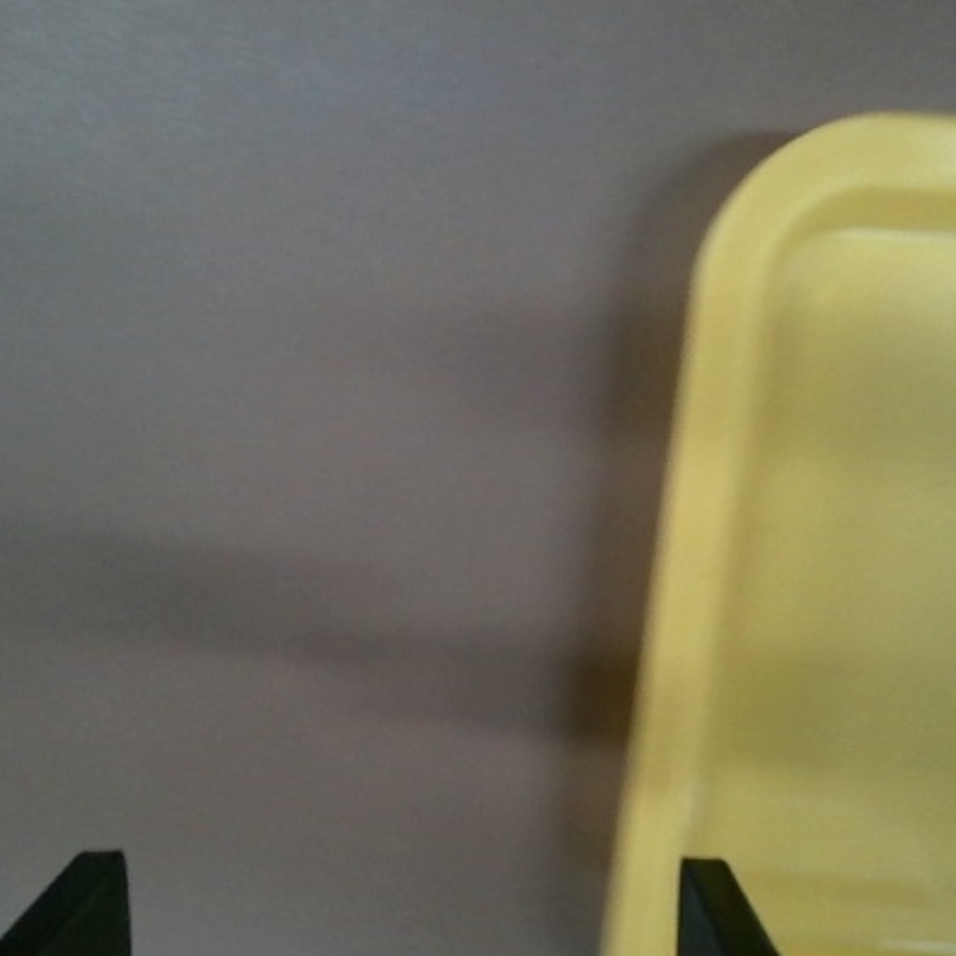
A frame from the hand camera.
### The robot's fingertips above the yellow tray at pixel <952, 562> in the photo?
No

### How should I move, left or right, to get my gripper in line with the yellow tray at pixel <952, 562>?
Right

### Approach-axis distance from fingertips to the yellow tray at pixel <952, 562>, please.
9.6cm

